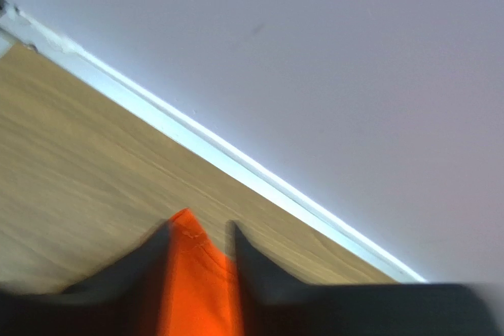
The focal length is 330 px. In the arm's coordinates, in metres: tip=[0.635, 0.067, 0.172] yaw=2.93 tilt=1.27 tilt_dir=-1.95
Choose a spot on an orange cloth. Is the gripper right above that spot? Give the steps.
Orange cloth: at (202, 326)
Spot straight below the gripper: (123, 264)
Gap right in the picture: about 0.071 m
Gap up in the picture: about -0.048 m
Picture right, in the arm's axes = (cos(yaw), sin(yaw)) = (cos(2.93), sin(2.93)) = (-0.978, 0.210)
Picture up, in the arm's axes = (-sin(yaw), cos(yaw)) = (-0.210, -0.978)
Move = gap right * picture right + gap up * picture up = 0.071 * (-0.978, 0.210) + (-0.048) * (-0.210, -0.978) = (-0.059, 0.062) m
Goal = tip + move = (0.635, 0.067) + (-0.059, 0.062) = (0.576, 0.129) m
Length of the move = sqrt((-0.059)^2 + 0.062^2) = 0.086 m
Lined up (within 0.02 m)? 0.086 >= 0.02, so no
